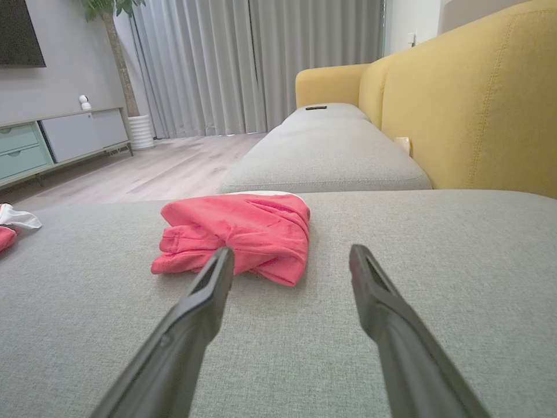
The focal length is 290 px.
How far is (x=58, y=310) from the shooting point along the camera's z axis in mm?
270

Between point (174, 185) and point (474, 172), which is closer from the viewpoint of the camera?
point (474, 172)

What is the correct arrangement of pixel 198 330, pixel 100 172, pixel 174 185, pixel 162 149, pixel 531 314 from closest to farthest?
1. pixel 198 330
2. pixel 531 314
3. pixel 174 185
4. pixel 100 172
5. pixel 162 149

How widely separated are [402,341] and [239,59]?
4.144 meters

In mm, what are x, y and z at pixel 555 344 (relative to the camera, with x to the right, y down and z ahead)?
(204, 99, 188)

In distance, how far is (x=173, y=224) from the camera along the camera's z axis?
32.9 centimetres

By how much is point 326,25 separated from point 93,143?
2.818 meters

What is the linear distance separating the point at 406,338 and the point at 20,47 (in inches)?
130.70

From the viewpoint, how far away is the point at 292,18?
3.469m

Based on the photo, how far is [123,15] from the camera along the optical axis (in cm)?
355.3

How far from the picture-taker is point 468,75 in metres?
0.589

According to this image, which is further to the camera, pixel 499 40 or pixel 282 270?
pixel 499 40

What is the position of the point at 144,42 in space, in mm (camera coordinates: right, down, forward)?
(-1698, -2117, 3796)

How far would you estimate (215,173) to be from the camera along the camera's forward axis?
2.232 metres

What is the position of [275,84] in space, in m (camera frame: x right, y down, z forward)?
(-0.031, -1.586, 3.782)

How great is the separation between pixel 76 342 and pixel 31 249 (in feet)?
0.787

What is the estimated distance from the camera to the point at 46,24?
2.626 m

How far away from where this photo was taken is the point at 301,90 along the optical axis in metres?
2.926

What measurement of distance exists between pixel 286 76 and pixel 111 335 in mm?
3916

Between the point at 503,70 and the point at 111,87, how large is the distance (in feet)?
12.849

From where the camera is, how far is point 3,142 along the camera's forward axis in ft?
6.261

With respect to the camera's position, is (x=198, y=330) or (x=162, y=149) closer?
(x=198, y=330)

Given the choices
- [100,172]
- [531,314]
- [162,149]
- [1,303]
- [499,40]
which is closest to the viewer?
[531,314]
